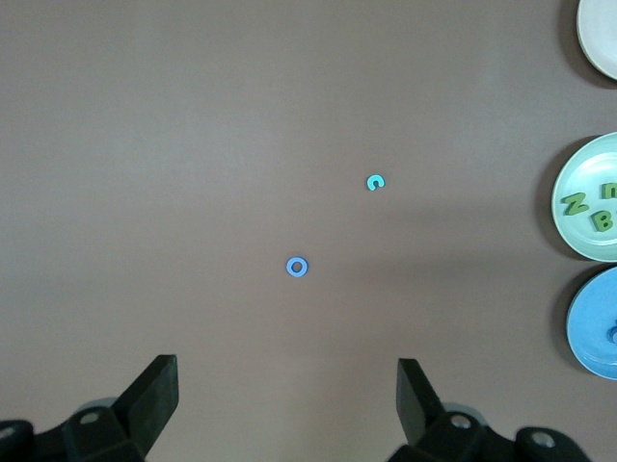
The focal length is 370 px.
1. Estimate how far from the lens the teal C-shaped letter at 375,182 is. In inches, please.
Estimated at 23.1 inches.
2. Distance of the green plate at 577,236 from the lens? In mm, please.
Its depth is about 583 millimetres.
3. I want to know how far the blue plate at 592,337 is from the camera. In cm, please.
Estimated at 61.3 centimetres.
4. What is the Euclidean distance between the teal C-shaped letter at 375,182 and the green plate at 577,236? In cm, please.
My estimate is 33.1 centimetres.
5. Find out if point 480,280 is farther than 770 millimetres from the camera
no
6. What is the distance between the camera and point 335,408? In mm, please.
648 millimetres from the camera.
